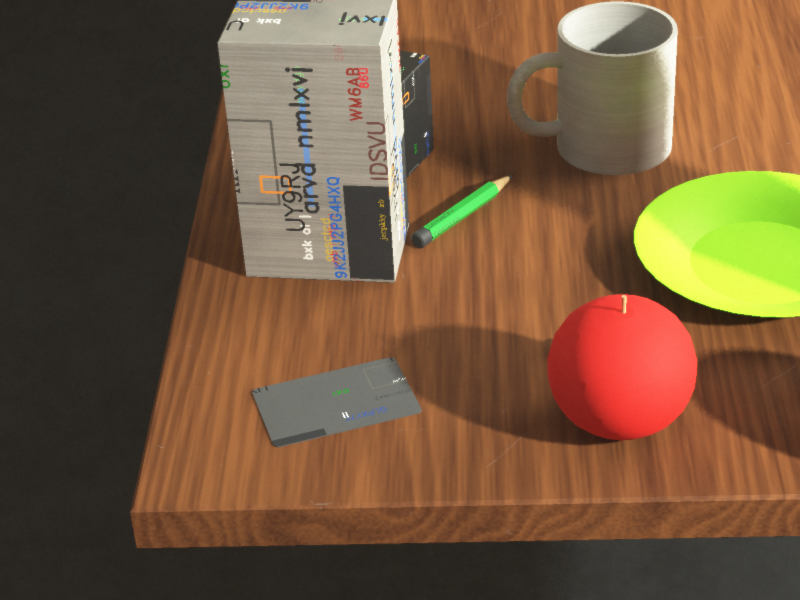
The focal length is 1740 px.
- Where along the depth axis is the card @ (335, 402), counting from the camera? Measure in cm. Digits only.
= 98.6
- Tell me how far into the scene the surface at (373, 593) sits, measured from the camera. Measure in cm. Digits only.
= 187.3
- How far does the camera sit from the pencil @ (458, 212)? Measure in cm. Digits only.
= 112.4
- Could you estimate how far the mug @ (608, 89) is from the camera? Measure in cm. Digits only.
= 113.1
- Camera distance of the box @ (317, 137)? Measure in cm. Digits only.
= 102.4
- Now find how far the pencil @ (458, 212) is from the mug @ (608, 89). Measure in cm. Digits only.
= 12.6
